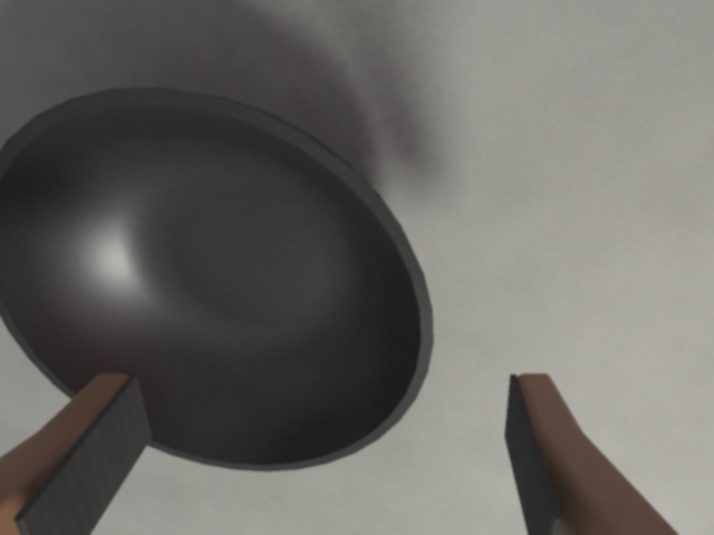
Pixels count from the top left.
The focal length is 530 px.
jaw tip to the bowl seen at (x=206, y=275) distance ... 2.7 inches
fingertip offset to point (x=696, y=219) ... right 3.6 inches, then up 1.1 inches, then forward 1.6 inches
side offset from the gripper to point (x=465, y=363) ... right 1.4 inches
